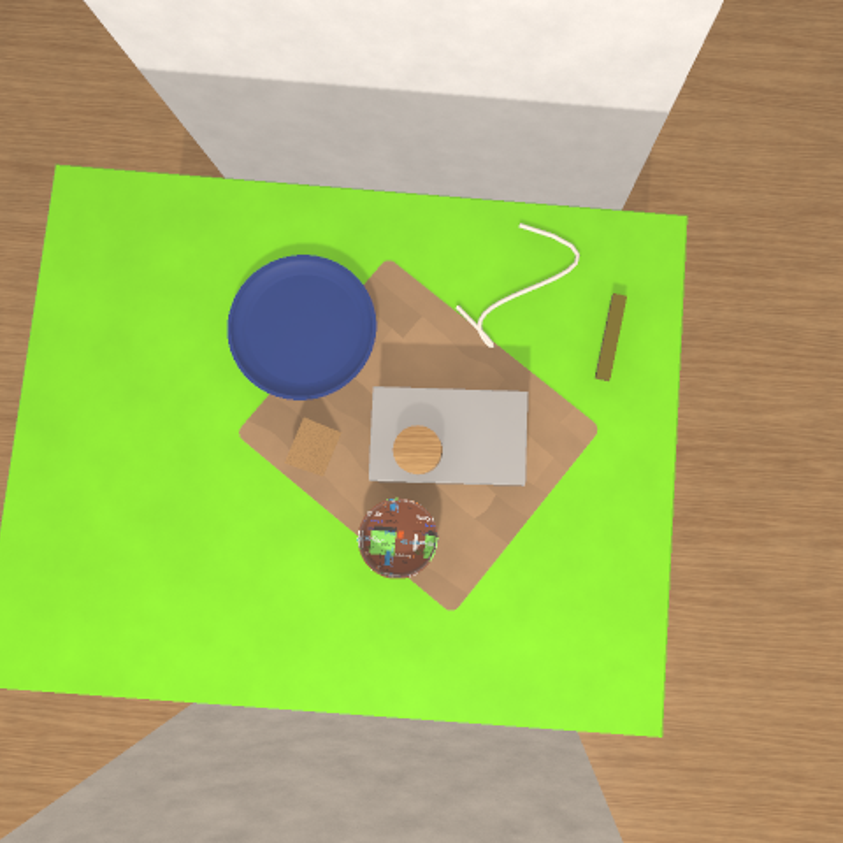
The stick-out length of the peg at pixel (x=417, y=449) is 21 millimeters.
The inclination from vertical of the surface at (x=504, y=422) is 90°.
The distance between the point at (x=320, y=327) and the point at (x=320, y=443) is 134 millimeters.
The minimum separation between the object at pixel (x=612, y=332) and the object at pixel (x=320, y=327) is 253 millimeters.
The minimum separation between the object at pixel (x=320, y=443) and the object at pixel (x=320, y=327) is 22 millimeters.
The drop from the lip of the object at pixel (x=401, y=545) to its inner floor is 22 millimeters.
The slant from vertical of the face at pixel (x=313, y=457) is 46°.
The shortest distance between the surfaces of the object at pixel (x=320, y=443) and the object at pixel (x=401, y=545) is 70 millimeters.
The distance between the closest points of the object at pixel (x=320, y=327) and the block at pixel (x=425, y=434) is 29 millimeters.
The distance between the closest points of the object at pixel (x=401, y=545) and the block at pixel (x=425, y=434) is 18 millimeters.
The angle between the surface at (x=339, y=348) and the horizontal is 0°.
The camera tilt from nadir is 8°.
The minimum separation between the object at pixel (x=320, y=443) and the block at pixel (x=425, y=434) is 40 millimeters.
